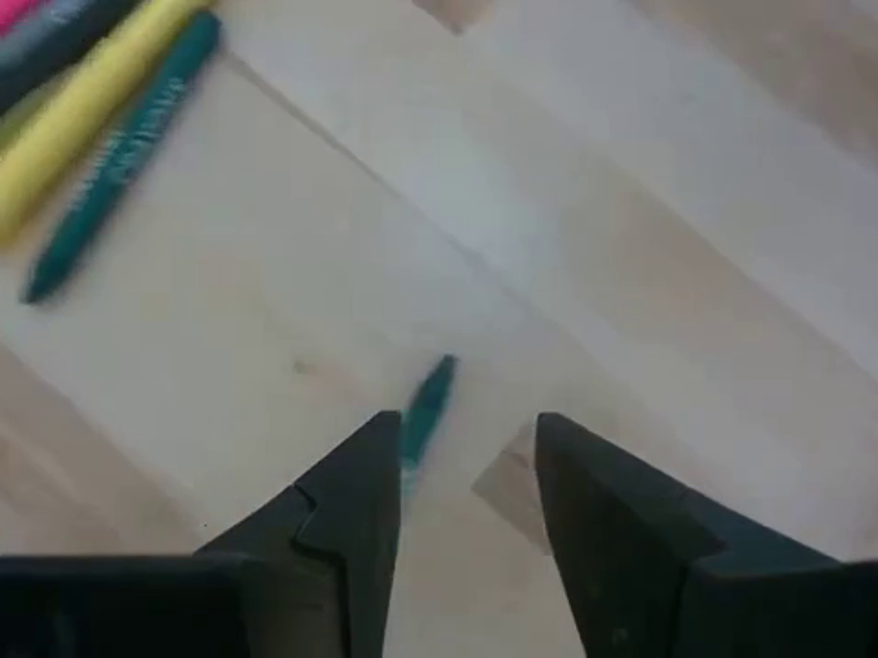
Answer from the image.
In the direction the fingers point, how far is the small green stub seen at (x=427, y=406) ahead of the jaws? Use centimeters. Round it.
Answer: 3 cm
